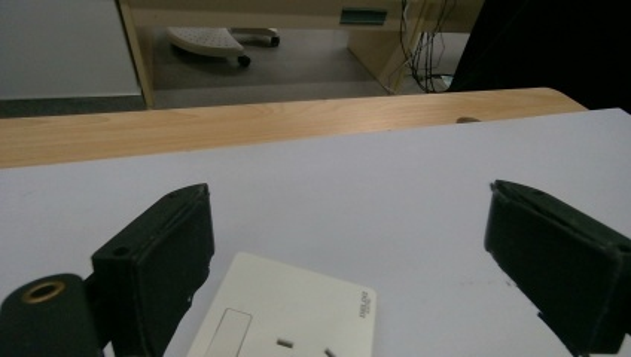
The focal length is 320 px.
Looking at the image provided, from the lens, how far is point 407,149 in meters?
0.32

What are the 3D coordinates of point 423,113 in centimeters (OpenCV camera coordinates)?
(14.0, -8.5, 42.0)

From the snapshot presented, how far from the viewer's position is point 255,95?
1.50 meters

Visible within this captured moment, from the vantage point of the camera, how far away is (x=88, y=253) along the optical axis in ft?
0.65

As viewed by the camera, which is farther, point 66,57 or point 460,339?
point 66,57

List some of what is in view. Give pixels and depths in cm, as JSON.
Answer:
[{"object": "power strip", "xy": [287, 316], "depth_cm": 16.5}]

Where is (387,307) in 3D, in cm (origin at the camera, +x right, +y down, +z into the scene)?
(4.5, 8.1, 20.3)

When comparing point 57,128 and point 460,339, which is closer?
point 460,339

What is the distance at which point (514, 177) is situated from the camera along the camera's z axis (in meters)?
0.32

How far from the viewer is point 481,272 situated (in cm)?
23.2

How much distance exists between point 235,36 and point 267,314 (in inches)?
76.57

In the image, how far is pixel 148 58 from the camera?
1361 millimetres

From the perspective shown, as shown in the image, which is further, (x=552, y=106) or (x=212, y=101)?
(x=212, y=101)

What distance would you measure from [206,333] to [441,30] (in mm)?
1661

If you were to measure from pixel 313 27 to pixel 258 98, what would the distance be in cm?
39.8

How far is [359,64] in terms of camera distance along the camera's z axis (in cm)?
190.2

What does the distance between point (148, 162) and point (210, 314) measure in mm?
154

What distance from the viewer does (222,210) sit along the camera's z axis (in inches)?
9.38
